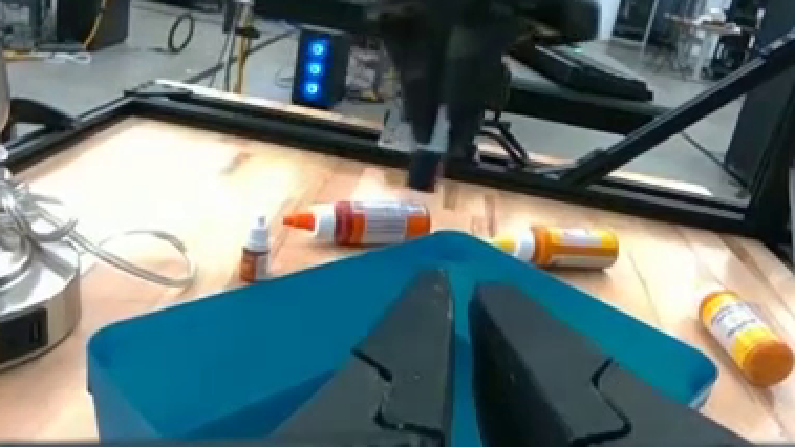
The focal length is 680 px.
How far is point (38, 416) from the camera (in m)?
0.360
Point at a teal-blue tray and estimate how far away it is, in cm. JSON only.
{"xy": [206, 368], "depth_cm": 33.2}
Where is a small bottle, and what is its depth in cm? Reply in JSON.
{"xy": [762, 355], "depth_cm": 51.0}
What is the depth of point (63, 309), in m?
0.409
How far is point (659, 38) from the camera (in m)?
4.243
